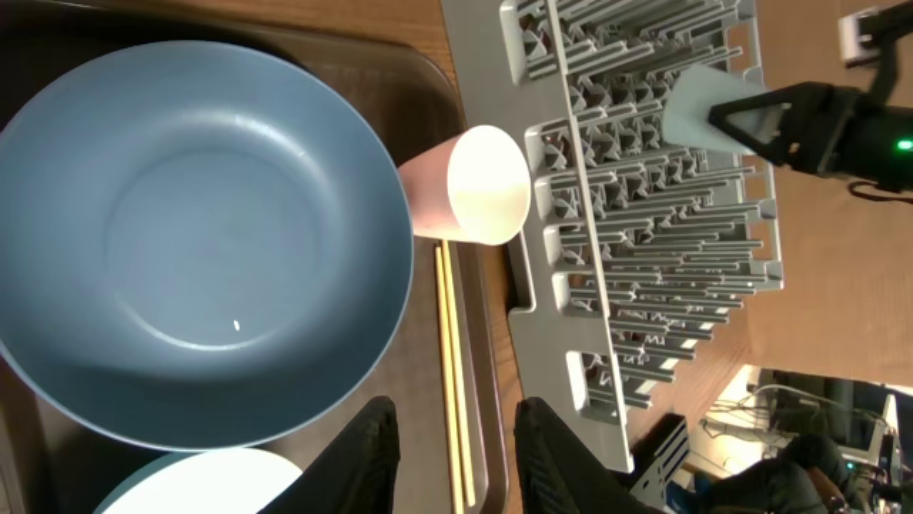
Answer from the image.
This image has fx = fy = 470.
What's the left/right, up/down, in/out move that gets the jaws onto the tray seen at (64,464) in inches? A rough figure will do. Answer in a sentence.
To land the fingertips on the tray seen at (64,464), translate the gripper 7 inches left, 5 inches down and 3 inches forward.
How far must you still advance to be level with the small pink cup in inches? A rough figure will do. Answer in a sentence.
The along-axis distance from the fingertips to the small pink cup works out to 9 inches.
